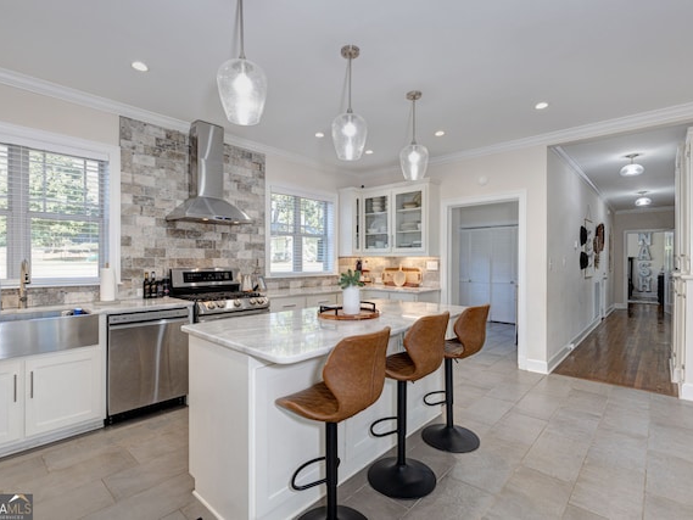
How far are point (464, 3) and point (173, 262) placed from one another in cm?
342

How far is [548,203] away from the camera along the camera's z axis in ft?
13.9

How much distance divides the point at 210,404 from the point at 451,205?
4.13 meters

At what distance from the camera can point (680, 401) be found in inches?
135

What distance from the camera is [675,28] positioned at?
2.26 meters

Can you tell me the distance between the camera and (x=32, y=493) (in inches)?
81.5

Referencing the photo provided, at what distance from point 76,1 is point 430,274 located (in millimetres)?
4614

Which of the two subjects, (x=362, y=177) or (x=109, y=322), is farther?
(x=362, y=177)

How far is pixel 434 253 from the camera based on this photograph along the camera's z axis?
510cm

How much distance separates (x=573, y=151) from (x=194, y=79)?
15.0ft

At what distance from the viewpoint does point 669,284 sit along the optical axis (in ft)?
31.0

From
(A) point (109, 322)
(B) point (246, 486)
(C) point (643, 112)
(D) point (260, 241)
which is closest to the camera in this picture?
(B) point (246, 486)

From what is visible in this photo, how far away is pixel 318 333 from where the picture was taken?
1.93 m

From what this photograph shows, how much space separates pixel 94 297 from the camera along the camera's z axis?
10.9 ft

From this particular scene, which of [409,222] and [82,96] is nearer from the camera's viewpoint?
[82,96]

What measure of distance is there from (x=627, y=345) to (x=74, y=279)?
7.23 meters

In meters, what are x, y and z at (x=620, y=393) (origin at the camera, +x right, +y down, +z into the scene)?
(2.71, 1.33, 3.59)

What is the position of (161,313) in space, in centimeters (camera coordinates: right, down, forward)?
(-162, 47, 316)

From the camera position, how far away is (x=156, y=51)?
255cm

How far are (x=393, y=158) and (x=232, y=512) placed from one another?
456 cm

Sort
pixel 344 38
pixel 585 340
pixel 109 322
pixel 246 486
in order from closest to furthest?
pixel 246 486 → pixel 344 38 → pixel 109 322 → pixel 585 340

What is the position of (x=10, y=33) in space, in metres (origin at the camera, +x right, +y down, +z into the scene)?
(-2.19, -1.47, 2.34)

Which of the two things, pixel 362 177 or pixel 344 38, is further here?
pixel 362 177
